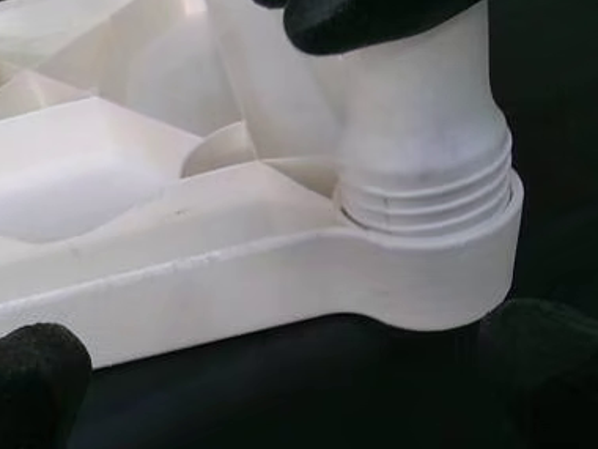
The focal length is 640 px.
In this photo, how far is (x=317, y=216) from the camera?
20.6 centimetres

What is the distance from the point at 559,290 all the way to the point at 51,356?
21.1 centimetres

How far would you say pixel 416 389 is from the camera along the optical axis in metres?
0.24

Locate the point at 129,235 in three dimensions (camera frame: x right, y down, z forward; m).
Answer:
(-0.053, 0.004, 0.197)

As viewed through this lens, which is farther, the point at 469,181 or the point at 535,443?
the point at 469,181

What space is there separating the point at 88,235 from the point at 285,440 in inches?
4.19

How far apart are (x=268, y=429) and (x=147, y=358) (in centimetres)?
5.2

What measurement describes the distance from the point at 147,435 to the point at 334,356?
71mm

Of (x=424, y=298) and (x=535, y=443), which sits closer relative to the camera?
(x=535, y=443)

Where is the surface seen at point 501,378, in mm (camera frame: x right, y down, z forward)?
(29, 23, 95)

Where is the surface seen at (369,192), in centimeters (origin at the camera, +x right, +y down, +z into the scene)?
(2.0, -0.9, 19.4)

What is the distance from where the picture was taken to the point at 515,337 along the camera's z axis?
0.306 ft

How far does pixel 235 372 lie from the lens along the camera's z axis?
21.9cm

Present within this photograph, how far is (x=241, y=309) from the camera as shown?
21.6 cm

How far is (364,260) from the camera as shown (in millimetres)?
208

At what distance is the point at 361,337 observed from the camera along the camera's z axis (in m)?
0.23

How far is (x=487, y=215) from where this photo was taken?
20.0 centimetres

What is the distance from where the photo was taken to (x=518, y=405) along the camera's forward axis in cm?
9.1

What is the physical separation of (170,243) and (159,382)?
0.164ft

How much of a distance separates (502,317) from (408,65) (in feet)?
0.27
